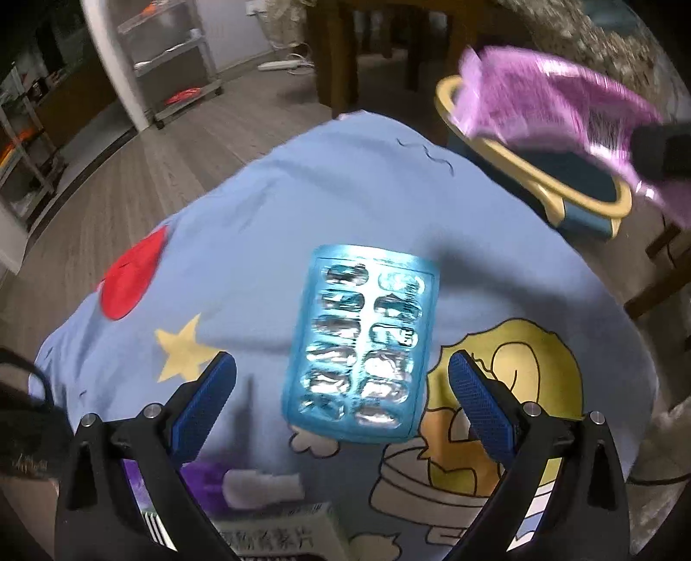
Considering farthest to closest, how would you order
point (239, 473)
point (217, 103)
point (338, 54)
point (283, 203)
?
point (217, 103) > point (338, 54) > point (283, 203) > point (239, 473)

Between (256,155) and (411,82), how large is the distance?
630 mm

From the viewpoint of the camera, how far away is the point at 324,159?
20.2 cm

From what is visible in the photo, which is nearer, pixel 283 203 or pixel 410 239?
pixel 410 239

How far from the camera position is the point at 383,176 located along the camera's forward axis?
18.8 cm

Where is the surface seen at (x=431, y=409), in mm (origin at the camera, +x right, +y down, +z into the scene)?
(46, 66, 121)

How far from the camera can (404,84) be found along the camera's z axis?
787 mm

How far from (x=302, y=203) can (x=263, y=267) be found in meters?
0.056

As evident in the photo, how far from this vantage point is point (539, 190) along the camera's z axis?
0.154 m

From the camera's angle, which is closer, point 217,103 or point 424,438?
point 424,438

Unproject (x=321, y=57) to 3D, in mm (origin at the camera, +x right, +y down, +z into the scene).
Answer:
(-58, -633, 546)

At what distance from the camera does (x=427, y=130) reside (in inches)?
24.44

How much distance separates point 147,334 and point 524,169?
29.7cm

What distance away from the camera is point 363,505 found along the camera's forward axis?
0.099 m

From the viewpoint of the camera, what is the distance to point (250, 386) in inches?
5.15

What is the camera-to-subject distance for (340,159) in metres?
0.200

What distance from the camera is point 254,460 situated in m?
0.112

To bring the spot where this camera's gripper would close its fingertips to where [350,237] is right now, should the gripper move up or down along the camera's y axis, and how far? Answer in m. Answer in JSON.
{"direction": "up", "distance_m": 0.064}

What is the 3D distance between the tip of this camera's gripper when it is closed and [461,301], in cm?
7.3

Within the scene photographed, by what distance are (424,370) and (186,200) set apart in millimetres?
656

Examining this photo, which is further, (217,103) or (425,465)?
(217,103)

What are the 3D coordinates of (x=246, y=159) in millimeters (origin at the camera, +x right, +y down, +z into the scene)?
(-248, -319, 604)

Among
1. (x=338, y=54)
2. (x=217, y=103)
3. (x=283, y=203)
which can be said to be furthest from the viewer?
(x=217, y=103)

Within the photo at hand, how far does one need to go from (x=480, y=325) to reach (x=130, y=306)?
0.776 ft

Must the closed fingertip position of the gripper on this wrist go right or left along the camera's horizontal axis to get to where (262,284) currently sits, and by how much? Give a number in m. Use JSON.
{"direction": "left", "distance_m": 0.048}

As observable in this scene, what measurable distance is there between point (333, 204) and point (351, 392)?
0.412ft

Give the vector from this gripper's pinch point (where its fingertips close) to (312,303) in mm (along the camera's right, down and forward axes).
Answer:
(-15, -25, 0)
